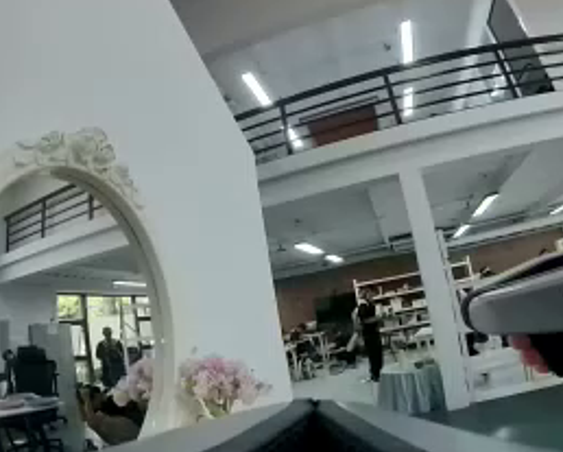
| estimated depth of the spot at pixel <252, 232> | 55.3 inches |
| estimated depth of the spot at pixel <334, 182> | 132.6 inches |
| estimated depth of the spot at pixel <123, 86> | 29.0 inches |
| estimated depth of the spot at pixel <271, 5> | 158.8 inches |
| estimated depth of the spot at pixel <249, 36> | 169.2 inches |
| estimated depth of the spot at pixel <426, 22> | 167.5 inches |
